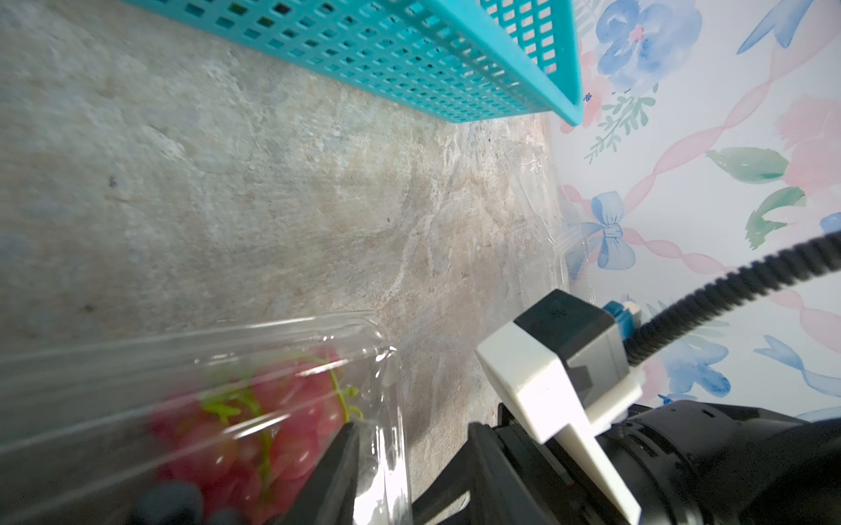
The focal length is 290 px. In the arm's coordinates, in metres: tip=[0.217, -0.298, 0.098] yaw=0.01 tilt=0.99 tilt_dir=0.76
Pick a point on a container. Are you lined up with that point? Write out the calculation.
Container: pixel (89, 423)
Spot straight below the gripper: (288, 388)
Error right in the image ≈ -0.070 m
Error up in the image ≈ 0.002 m
Image right, in the arm's axes = (cos(yaw), sin(yaw)) = (cos(0.01), sin(0.01)) = (1.000, 0.010)
Image up, in the arm's axes = (-sin(yaw), cos(yaw)) = (-0.010, 1.000)
Move = error right × image right + error up × image up = -0.070 × (1.000, 0.010) + 0.002 × (-0.010, 1.000) = (-0.070, 0.001) m
Target = tip + move = (0.217, -0.298) + (-0.070, 0.001) = (0.147, -0.297) m
Length of the move = √((-0.070)² + 0.001²) = 0.070 m
Lined up (within 0.02 m)? 0.070 ≥ 0.02, so no
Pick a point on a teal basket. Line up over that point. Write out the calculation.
Teal basket: pixel (468, 61)
Spot straight below the gripper: (288, 388)
Error right in the image ≈ 0.043 m
Error up in the image ≈ 0.155 m
Image right, in the arm's axes = (cos(yaw), sin(yaw)) = (cos(0.01), sin(0.01)) = (1.000, 0.010)
Image up, in the arm's axes = (-sin(yaw), cos(yaw)) = (-0.010, 1.000)
Move = error right × image right + error up × image up = 0.043 × (1.000, 0.010) + 0.155 × (-0.010, 1.000) = (0.041, 0.155) m
Target = tip + move = (0.217, -0.298) + (0.041, 0.155) = (0.258, -0.143) m
Length of the move = √(0.041² + 0.155²) = 0.160 m
Lined up before the move (within 0.02 m)? 0.160 ≥ 0.02, so no
